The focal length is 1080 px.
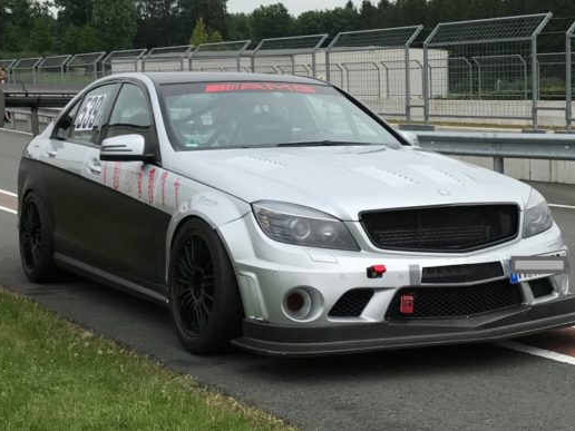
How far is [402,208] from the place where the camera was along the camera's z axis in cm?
514

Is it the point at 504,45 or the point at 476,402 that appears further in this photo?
the point at 504,45

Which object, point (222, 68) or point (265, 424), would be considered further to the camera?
point (222, 68)

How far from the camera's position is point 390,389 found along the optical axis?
16.3 feet

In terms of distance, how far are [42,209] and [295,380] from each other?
3214mm

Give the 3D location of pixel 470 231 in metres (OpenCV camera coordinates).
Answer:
(0.89, 0.08, 5.26)

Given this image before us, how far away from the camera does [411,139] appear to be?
6989 mm

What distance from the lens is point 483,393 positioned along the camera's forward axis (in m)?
4.85

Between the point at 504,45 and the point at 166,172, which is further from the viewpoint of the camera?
the point at 504,45

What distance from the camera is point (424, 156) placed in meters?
6.26

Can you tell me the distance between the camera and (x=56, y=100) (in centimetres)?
2085

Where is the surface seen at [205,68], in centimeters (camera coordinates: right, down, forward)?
(-188, -338, 2496)

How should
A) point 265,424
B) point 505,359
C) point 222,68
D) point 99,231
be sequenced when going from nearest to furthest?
point 265,424 → point 505,359 → point 99,231 → point 222,68

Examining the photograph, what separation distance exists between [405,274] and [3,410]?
187cm

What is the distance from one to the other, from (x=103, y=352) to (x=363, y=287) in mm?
1485

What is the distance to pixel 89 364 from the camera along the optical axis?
5.29 m

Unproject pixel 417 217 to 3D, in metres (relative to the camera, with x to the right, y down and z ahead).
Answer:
(0.62, 0.01, 5.18)

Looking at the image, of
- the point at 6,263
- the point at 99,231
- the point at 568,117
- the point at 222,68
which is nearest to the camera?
the point at 99,231

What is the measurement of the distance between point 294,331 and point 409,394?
601 mm

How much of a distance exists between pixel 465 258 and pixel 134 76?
2928mm

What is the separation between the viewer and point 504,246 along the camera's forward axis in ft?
17.4

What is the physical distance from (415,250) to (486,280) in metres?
0.37

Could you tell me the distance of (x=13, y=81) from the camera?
35992mm
